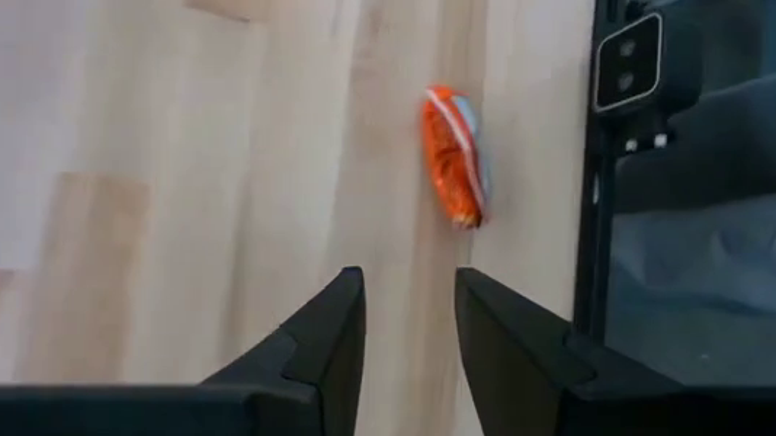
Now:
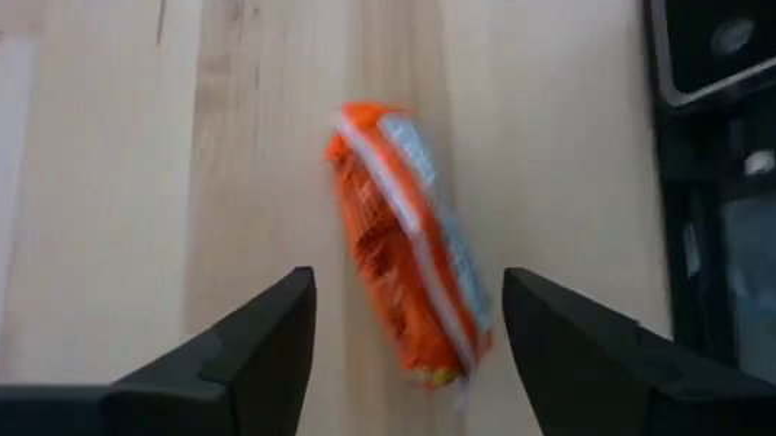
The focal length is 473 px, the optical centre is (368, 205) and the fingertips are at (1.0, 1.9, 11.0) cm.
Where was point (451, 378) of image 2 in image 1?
[474, 219]
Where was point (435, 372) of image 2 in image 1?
[467, 216]
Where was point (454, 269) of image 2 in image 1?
[481, 172]
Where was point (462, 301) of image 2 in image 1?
[483, 188]
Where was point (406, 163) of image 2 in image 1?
[463, 120]
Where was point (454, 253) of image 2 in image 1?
[481, 164]
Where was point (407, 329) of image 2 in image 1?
[456, 197]
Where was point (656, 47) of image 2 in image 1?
[593, 79]
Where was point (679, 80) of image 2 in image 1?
[599, 99]
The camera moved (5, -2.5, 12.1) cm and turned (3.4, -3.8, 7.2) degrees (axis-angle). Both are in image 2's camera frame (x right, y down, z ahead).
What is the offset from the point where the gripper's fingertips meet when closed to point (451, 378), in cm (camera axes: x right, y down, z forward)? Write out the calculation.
Same point in image 1: (474, 219)
Lens distortion: small
Without the rotation = (474, 219) rotated by (-3.4, 3.8, -7.2) degrees = (510, 232)
Shift in y = 232 - 378 = -146 px
Pixels from centre = 232 - 205 = 27 px
Depth = (focal length * move down - pixels from centre * move ahead) / shift = (473 * (-2.5) - 27 * 12.1) / (-146) = (-1182.5 - 326.7) / (-146) = -1509.2 / (-146) = 10.3 cm
Right of the camera = (x - centre x) * depth / focal length = (451 - 368) * 10.3 / 473 = 1.8 cm
Down from the camera = (y - centre y) * depth / focal length = (378 - 205) * 10.3 / 473 = 3.8 cm
Offset = (right, down, depth) - fingertips = (1.8, 3.8, 10.3) - (1.0, 1.9, 11.0) = (0.8, 1.9, -0.7) cm
Between the fingers? maybe
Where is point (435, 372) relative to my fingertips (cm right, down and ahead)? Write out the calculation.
Same point in image 1: (467, 216)
Lens distortion: small
Without the rotation = (467, 216) rotated by (-3.4, 3.8, -7.2) degrees = (503, 230)
Shift in y = 230 - 372 = -142 px
Pixels from centre = 230 - 205 = 25 px
Depth = (focal length * move down - pixels from centre * move ahead) / shift = (473 * (-2.5) - 25 * 12.1) / (-142) = (-1182.5 - 302.5) / (-142) = -1485 / (-142) = 10.5 cm
Right of the camera = (x - centre x) * depth / focal length = (435 - 368) * 10.5 / 473 = 1.5 cm
Down from the camera = (y - centre y) * depth / focal length = (372 - 205) * 10.5 / 473 = 3.7 cm
Offset = (right, down, depth) - fingertips = (1.5, 3.7, 10.5) - (1.0, 1.9, 11.0) = (0.5, 1.8, -0.5) cm
Between the fingers? maybe
